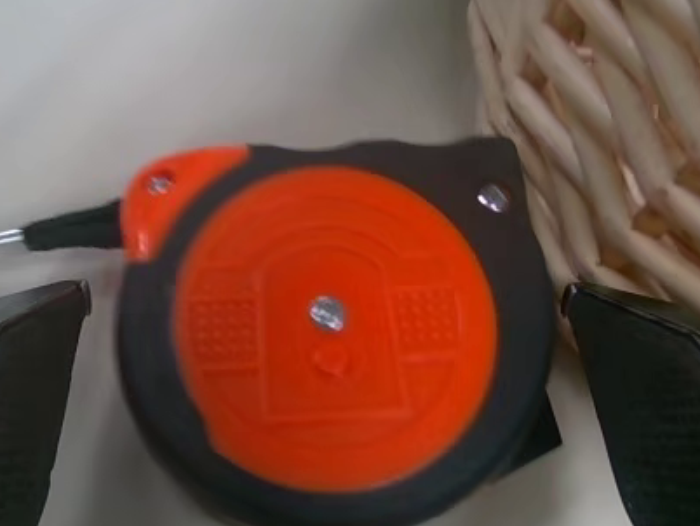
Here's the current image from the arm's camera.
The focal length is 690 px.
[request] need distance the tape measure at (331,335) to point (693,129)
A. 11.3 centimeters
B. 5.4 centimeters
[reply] B.
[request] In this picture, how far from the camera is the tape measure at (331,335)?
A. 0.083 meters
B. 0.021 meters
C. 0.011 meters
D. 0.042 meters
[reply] A.
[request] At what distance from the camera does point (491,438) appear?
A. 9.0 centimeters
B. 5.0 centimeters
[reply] A.
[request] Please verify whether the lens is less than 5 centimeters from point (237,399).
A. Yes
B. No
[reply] B.
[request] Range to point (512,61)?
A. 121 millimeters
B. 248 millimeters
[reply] A.
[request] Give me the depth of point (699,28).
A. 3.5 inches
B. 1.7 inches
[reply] A.
